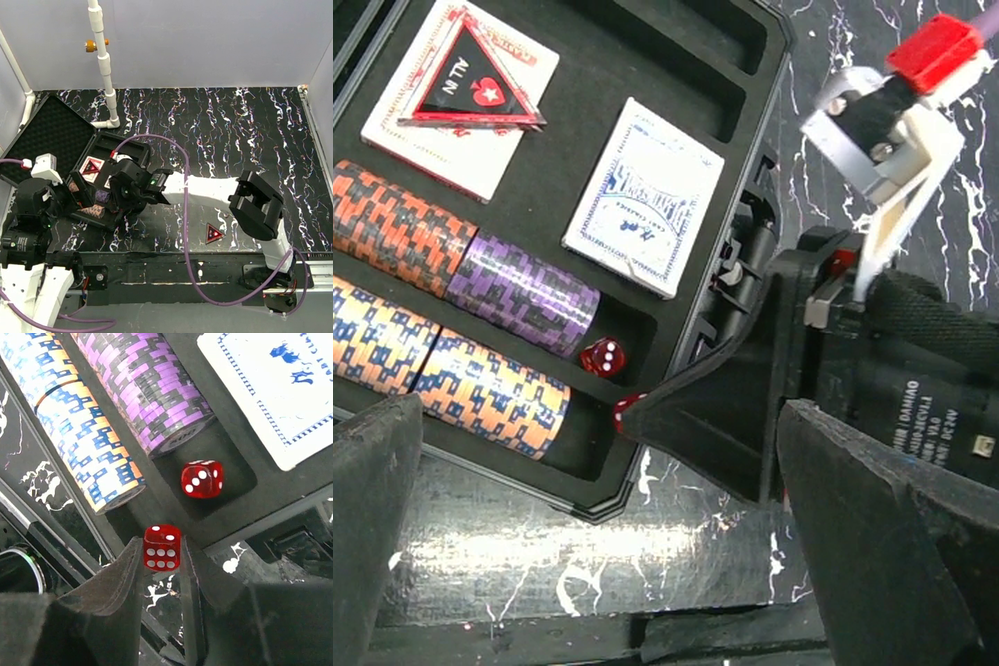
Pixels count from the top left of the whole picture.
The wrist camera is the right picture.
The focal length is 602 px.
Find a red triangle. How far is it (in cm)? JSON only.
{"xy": [471, 79], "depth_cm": 28.7}
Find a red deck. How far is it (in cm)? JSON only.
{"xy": [447, 139], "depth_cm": 28.7}
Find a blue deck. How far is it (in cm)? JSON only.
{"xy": [647, 196], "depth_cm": 32.0}
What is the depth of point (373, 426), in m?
0.122
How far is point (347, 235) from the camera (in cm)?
26.3
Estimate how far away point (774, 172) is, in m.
0.425
